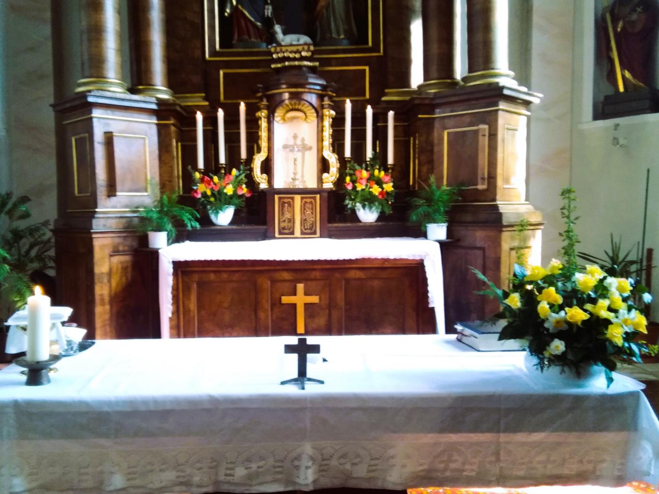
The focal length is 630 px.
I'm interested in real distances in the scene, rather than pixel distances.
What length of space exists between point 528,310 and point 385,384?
0.56 m

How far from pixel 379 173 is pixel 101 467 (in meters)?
4.74

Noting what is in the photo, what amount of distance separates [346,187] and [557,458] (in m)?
4.59

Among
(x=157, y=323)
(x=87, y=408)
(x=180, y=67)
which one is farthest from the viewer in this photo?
(x=180, y=67)

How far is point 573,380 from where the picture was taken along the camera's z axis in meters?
2.17

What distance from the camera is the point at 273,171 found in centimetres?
638

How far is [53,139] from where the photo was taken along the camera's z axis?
781 centimetres

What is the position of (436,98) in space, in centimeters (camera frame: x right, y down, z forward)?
(106, -148, 636)

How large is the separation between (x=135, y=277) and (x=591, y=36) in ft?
20.6

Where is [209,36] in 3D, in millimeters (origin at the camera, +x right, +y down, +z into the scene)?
(-1390, -2438, 7228)

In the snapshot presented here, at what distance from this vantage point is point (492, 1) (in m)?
6.39

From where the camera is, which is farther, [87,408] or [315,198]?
[315,198]

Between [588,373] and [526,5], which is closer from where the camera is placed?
[588,373]

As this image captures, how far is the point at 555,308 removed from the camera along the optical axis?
7.00ft

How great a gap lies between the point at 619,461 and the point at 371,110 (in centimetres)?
479

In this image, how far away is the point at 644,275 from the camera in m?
7.29

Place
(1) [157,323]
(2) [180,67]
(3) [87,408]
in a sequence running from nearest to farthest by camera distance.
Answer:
(3) [87,408] → (1) [157,323] → (2) [180,67]

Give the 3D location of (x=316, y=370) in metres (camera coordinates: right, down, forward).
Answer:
(-0.05, 0.46, 2.35)

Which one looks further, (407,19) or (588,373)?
(407,19)

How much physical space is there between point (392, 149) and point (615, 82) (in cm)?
312

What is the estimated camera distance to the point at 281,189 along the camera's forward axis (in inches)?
245

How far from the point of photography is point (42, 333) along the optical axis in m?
2.10

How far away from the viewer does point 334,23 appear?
7262 millimetres
